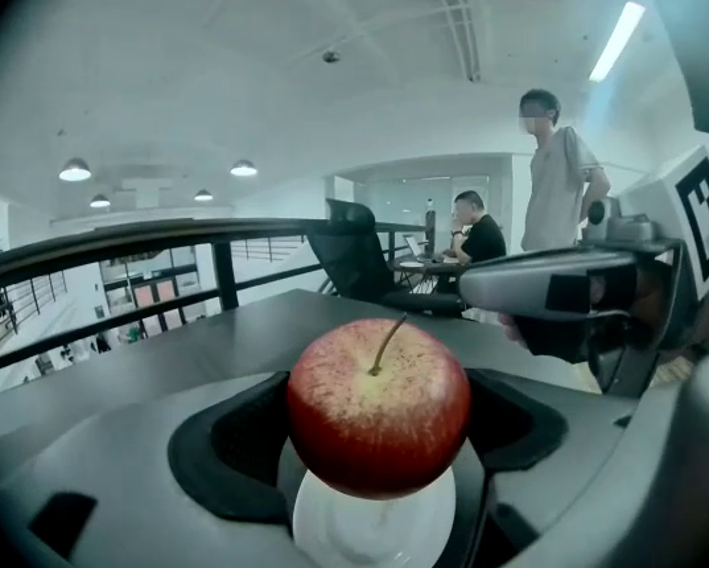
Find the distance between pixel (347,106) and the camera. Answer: 2.783 m.
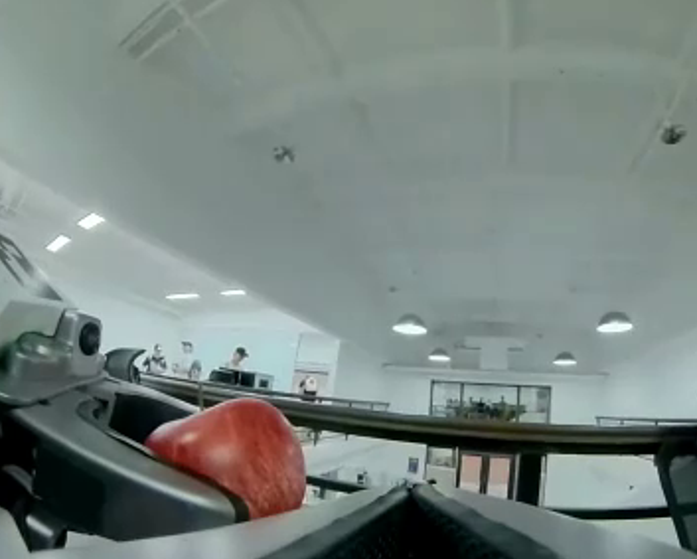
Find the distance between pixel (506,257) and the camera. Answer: 3.874 m.
